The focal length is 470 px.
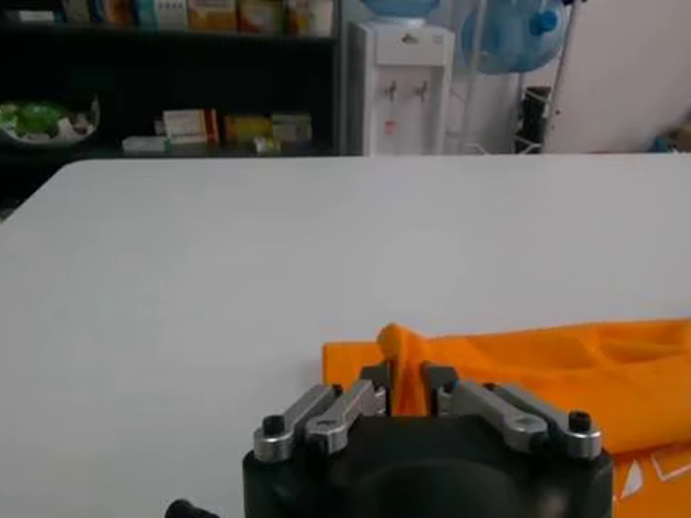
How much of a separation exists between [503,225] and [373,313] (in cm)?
20.8

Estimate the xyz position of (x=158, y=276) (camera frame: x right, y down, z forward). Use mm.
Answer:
(-151, 14, 391)

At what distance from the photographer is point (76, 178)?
566 millimetres

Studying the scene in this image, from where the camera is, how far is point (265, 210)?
0.498 meters

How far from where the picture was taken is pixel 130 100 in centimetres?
172.1

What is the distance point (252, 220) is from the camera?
0.478m

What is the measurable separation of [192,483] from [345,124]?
1609 mm

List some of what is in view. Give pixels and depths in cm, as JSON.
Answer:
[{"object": "shirt", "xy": [667, 373], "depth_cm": 26.7}]

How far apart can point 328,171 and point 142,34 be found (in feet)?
3.930

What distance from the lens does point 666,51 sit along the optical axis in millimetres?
1934

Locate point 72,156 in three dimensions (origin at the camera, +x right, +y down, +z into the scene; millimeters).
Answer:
(-871, -326, 1565)

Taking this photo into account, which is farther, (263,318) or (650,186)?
(650,186)

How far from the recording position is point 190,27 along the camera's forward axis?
1.559m

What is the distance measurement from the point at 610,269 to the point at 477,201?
6.57 inches

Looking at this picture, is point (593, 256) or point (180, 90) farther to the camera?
point (180, 90)

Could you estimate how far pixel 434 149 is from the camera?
5.352ft

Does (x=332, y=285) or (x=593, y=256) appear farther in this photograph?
(x=593, y=256)

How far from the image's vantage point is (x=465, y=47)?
1610 mm
